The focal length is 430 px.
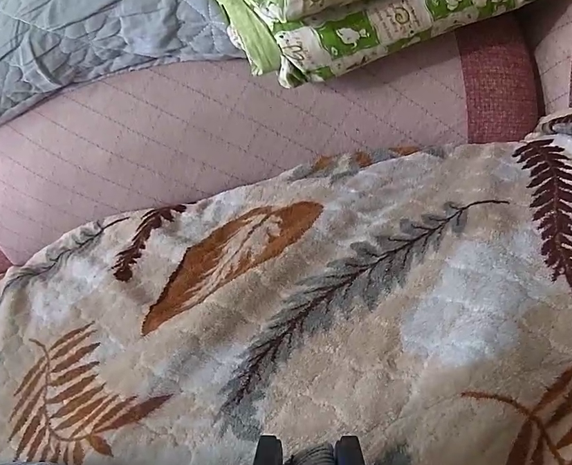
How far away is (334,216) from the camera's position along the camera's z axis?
356mm

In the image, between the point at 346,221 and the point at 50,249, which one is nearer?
the point at 346,221

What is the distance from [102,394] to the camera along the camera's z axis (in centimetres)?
27.2

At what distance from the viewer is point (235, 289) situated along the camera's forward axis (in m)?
0.308

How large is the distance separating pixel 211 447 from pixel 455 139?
383 millimetres

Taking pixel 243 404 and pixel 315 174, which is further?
pixel 315 174

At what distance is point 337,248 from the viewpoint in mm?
328

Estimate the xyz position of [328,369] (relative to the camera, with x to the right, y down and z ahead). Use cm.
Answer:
(2.5, 8.1, 24.2)

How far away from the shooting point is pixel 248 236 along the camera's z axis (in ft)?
1.222

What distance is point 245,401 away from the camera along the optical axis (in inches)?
9.44

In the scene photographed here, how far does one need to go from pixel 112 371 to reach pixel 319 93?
0.316 m

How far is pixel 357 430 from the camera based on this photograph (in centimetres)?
20.5

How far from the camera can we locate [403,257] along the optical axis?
30.0 cm

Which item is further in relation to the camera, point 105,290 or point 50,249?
point 50,249

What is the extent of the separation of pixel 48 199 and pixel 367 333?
43.6cm

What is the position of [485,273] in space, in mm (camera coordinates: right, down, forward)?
(132, 22, 260)

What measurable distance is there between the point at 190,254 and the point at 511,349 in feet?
0.911

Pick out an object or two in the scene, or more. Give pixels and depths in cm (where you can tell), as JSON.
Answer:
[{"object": "pink sheet", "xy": [227, 126], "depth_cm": 43.7}, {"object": "blanket", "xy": [366, 333], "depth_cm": 25.4}, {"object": "grey quilt", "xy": [53, 8]}]
